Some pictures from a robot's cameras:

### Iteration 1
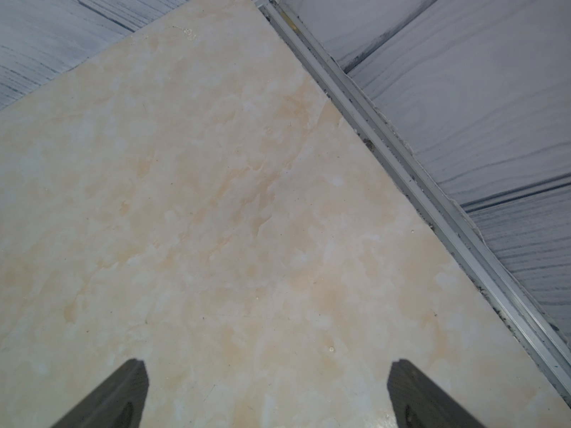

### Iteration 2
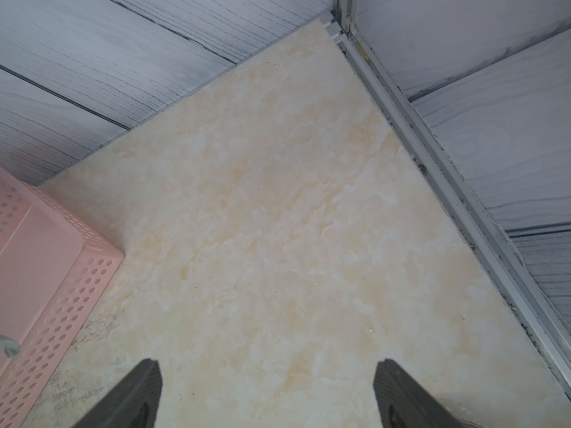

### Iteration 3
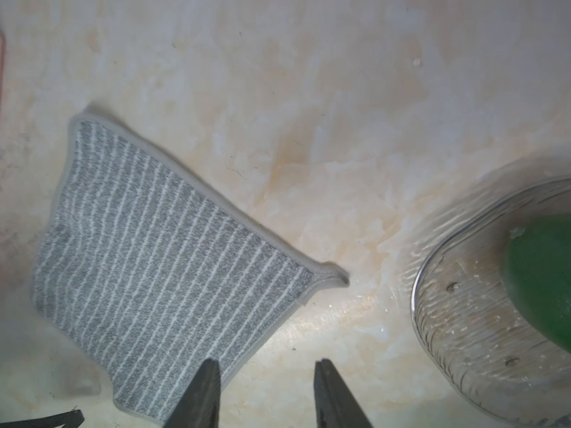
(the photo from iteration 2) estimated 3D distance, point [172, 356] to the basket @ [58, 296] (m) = 0.163
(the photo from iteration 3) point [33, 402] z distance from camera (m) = 0.308
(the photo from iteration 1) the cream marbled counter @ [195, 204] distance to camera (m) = 0.256
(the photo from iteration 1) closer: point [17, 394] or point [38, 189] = point [17, 394]
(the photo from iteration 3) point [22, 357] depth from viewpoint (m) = 0.298
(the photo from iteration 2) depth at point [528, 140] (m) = 0.267
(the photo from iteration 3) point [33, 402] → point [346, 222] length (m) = 0.478
